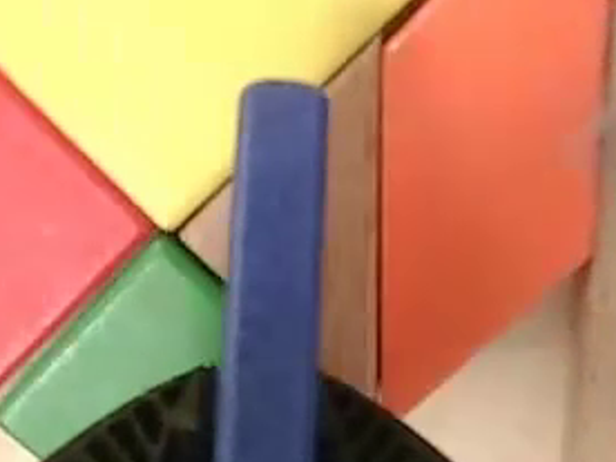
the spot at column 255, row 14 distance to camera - 12.1 centimetres
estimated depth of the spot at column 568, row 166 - 12.3 centimetres
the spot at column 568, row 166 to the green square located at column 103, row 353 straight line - 6.5 centimetres
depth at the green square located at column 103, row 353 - 13.5 centimetres
